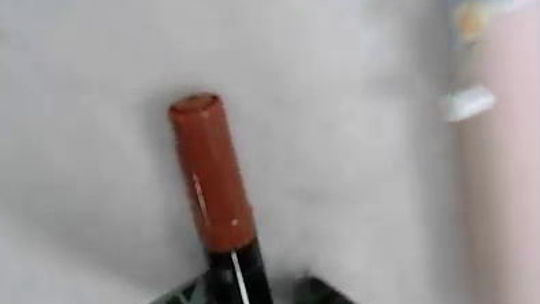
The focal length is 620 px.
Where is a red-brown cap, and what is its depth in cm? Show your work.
Pixel: (212, 173)
Endpoints: (191, 95), (232, 250)
Size in pixels = √((232 - 191)² + (250 - 95)²) = 160 px
Physical size ≈ 3.3 cm
Distance from the camera = focal length · physical size / size in pixels = 620 · 3.3 / 160 = 12.8 cm
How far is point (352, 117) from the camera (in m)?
0.120
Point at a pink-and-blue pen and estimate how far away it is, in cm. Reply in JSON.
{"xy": [498, 128], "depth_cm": 11.7}
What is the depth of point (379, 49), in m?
0.113
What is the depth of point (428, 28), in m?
0.111
